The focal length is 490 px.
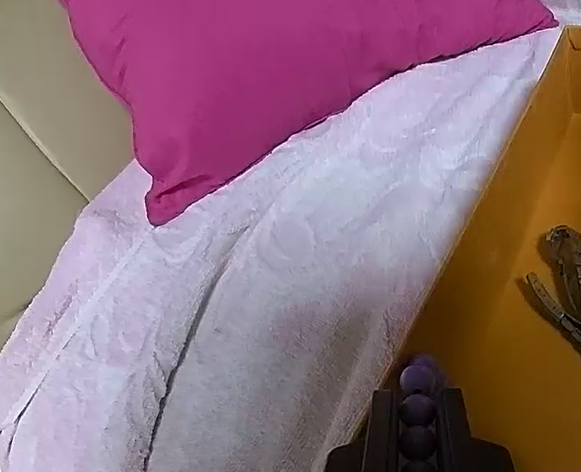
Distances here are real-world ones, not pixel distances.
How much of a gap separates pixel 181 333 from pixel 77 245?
0.15m

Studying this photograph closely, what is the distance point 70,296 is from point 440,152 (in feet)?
0.91

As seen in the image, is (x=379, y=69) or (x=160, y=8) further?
(x=379, y=69)

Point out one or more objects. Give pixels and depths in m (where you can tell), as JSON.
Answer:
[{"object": "purple bead bracelet", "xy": [420, 417]}, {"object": "orange box", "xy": [576, 54], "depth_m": 0.220}, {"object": "magenta pillow", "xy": [260, 22], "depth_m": 0.314}, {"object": "blanket", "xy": [252, 307], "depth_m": 0.249}]

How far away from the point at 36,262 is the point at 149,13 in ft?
0.67

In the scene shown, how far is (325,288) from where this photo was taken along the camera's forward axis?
0.24 meters

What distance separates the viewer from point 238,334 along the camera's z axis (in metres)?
0.24

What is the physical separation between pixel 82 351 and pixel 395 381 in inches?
9.44

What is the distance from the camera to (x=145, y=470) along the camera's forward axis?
0.22 m

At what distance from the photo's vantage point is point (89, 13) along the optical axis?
1.068 ft

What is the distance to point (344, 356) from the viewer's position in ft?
0.68

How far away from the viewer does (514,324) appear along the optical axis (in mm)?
177

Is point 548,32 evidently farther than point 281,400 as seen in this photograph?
Yes

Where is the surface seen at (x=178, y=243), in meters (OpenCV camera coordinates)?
(-0.075, 0.004, 0.316)

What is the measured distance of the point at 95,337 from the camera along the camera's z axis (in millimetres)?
297

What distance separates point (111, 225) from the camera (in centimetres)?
35.2

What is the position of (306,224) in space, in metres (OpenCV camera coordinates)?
(0.009, -0.006, 0.277)

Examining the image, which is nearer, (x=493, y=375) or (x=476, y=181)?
(x=493, y=375)
